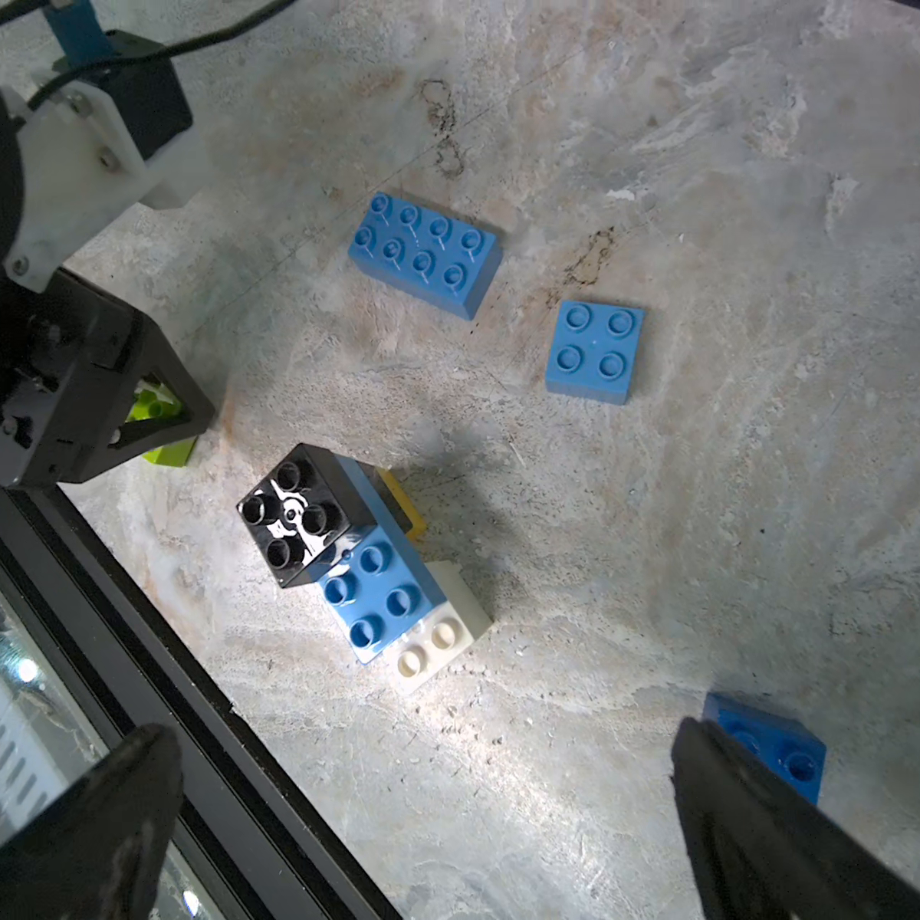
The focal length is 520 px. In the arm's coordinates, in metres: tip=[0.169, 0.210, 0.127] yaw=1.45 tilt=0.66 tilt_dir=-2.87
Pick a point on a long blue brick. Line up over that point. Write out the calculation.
Long blue brick: at (378, 594)
Spot straight below the gripper: (505, 628)
Offset right in the picture ≈ -0.034 m
Offset up in the picture ≈ 0.017 m
Picture right, in the arm's axes = (cos(yaw), sin(yaw)) = (cos(1.45), sin(1.45)) = (0.121, 0.993)
Picture up, in the arm's axes = (-sin(yaw), cos(yaw)) = (-0.993, 0.121)
Move = offset right × picture right + offset up × picture up = -0.034 × (0.121, 0.993) + 0.017 × (-0.993, 0.121) = (-0.021, -0.032) m
Goal = tip + move = (0.169, 0.210) + (-0.021, -0.032) = (0.148, 0.178) m
Distance to move = √((-0.021)² + (-0.032)²) = 0.038 m
Lined up to begin with (within 0.02 m)? 0.038 ≥ 0.02, so no
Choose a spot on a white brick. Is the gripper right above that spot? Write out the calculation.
White brick: at (444, 637)
Spot straight below the gripper: (505, 628)
Offset right in the picture ≈ -0.019 m
Offset up in the picture ≈ 0.000 m
Picture right, in the arm's axes = (cos(yaw), sin(yaw)) = (cos(1.45), sin(1.45)) = (0.121, 0.993)
Picture up, in the arm's axes = (-sin(yaw), cos(yaw)) = (-0.993, 0.121)
Move = offset right × picture right + offset up × picture up = -0.019 × (0.121, 0.993) + 0.000 × (-0.993, 0.121) = (-0.002, -0.019) m
Goal = tip + move = (0.169, 0.210) + (-0.002, -0.019) = (0.167, 0.191) m
Distance to move = √((-0.002)² + (-0.019)²) = 0.019 m
Lined up (within 0.02 m)? 0.019 < 0.02, so yes
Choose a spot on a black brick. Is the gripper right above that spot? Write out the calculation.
Black brick: at (293, 514)
Spot straight below the gripper: (505, 628)
Offset right in the picture ≈ -0.059 m
Offset up in the picture ≈ 0.041 m
Picture right, in the arm's axes = (cos(yaw), sin(yaw)) = (cos(1.45), sin(1.45)) = (0.121, 0.993)
Picture up, in the arm's axes = (-sin(yaw), cos(yaw)) = (-0.993, 0.121)
Move = offset right × picture right + offset up × picture up = -0.059 × (0.121, 0.993) + 0.041 × (-0.993, 0.121) = (-0.048, -0.054) m
Goal = tip + move = (0.169, 0.210) + (-0.048, -0.054) = (0.121, 0.156) m
Distance to move = √((-0.048)² + (-0.054)²) = 0.072 m
Lined up (within 0.02 m)? 0.072 ≥ 0.02, so no
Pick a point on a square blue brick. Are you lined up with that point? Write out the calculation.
Square blue brick: at (593, 350)
Spot straight below the gripper: (505, 628)
Offset right in the picture ≈ 0.037 m
Offset up in the picture ≈ 0.101 m
Picture right, in the arm's axes = (cos(yaw), sin(yaw)) = (cos(1.45), sin(1.45)) = (0.121, 0.993)
Picture up, in the arm's axes = (-sin(yaw), cos(yaw)) = (-0.993, 0.121)
Move = offset right × picture right + offset up × picture up = 0.037 × (0.121, 0.993) + 0.101 × (-0.993, 0.121) = (-0.096, 0.049) m
Goal = tip + move = (0.169, 0.210) + (-0.096, 0.049) = (0.073, 0.259) m
Distance to move = √((-0.096)² + 0.049²) = 0.108 m
Lined up (within 0.02 m)? 0.108 ≥ 0.02, so no
